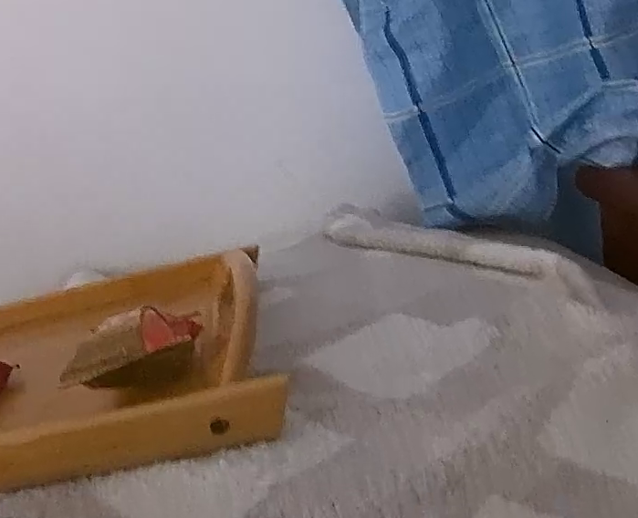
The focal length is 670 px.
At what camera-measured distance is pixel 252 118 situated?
690mm

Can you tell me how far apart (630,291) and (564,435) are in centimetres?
20.5

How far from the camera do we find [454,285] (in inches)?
17.09

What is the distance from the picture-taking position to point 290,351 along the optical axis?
373 mm

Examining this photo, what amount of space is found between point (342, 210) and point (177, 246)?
0.596 ft

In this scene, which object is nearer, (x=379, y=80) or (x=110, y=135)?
(x=379, y=80)

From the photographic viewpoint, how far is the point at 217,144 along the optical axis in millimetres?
693

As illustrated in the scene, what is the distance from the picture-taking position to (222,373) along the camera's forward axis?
11.37 inches

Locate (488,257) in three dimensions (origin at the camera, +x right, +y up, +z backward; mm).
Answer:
(119, 3, -468)

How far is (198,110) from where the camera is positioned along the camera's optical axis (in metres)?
0.681

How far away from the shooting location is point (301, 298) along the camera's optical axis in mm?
461

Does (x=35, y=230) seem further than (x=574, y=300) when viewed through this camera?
Yes

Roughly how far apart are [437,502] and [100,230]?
55.9cm

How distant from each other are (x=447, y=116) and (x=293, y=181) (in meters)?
0.180

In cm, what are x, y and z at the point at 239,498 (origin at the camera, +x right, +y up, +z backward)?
(-2.9, -8.9, -24.2)

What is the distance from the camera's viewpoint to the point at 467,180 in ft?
2.111

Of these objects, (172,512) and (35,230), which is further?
(35,230)

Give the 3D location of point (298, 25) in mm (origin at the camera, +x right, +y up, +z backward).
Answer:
(-16, 238, -669)

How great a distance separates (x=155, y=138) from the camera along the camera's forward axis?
0.683m

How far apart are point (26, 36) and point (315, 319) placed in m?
0.457

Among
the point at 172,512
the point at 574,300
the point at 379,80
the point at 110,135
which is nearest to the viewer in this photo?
the point at 172,512

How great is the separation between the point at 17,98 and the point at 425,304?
0.485 metres

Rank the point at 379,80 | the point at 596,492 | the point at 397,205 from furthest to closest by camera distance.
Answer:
the point at 397,205, the point at 379,80, the point at 596,492
